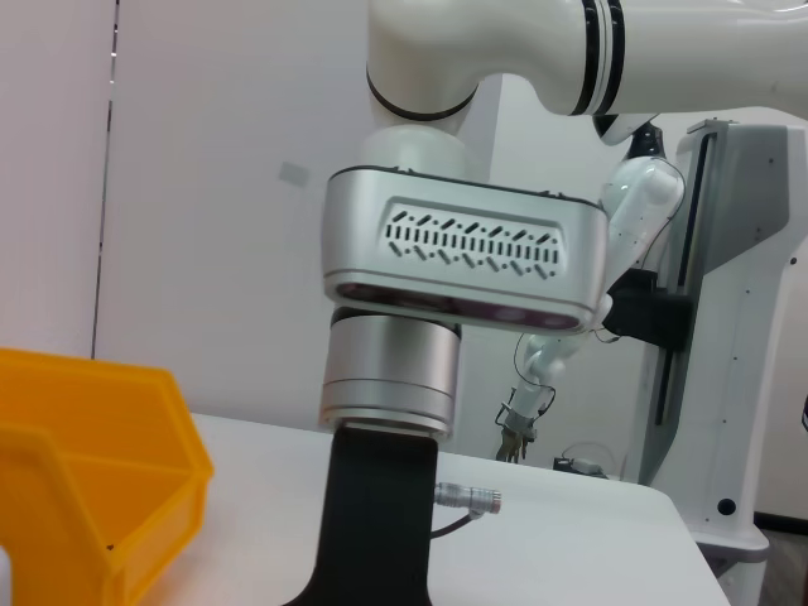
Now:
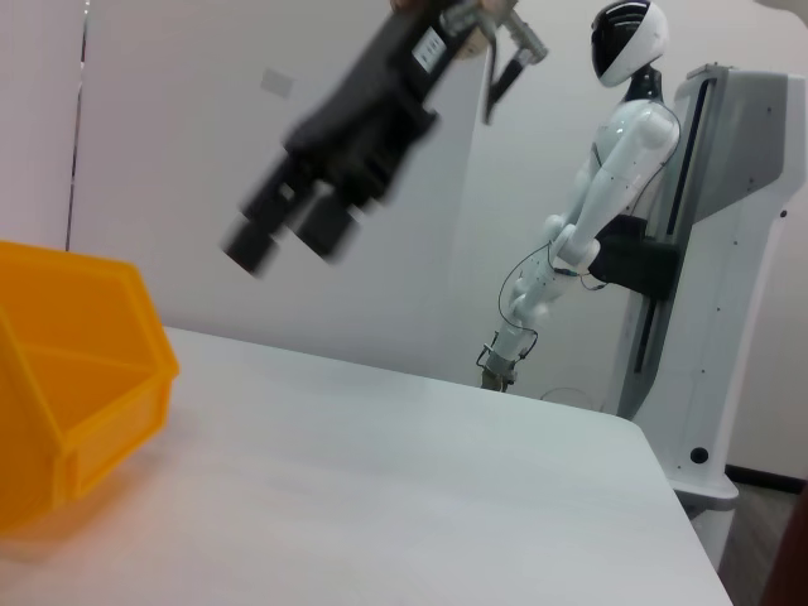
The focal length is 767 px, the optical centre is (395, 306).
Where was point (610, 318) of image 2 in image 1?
[627, 370]
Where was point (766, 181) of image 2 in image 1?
[774, 229]
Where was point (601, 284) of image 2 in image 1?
[615, 337]
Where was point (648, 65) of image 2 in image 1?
[648, 122]
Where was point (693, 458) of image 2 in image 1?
[721, 510]
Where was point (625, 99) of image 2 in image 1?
[628, 156]
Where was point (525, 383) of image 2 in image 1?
[544, 439]
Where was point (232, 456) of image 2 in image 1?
[267, 552]
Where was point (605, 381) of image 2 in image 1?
[626, 434]
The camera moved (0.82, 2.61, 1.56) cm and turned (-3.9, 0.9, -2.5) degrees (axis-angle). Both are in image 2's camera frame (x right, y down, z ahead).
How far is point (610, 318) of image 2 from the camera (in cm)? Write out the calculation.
Same point in image 1: (627, 370)
Lens distortion: small
Without the rotation = (627, 370) rotated by (3.9, -0.9, 2.5) degrees = (611, 327)
Disparity in y = 327 - 318 = 9 px, too small to triangulate
Depth by eye: about 229.6 cm
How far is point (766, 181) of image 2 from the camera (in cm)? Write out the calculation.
Same point in image 1: (774, 229)
Lens distortion: small
Without the rotation = (774, 229) rotated by (3.9, -0.9, 2.5) degrees = (766, 193)
Disparity in y = 193 - 181 = 12 px
Pixels from centre = 193 - 306 = -113 px
Depth = (focal length * move down - pixels from centre * move ahead) / disparity = (767 * 2.61 - (-113) * 1.56) / 12 = (2001.87 - (-176.28)) / 12 = 2178.15 / 12 = 181.5 cm
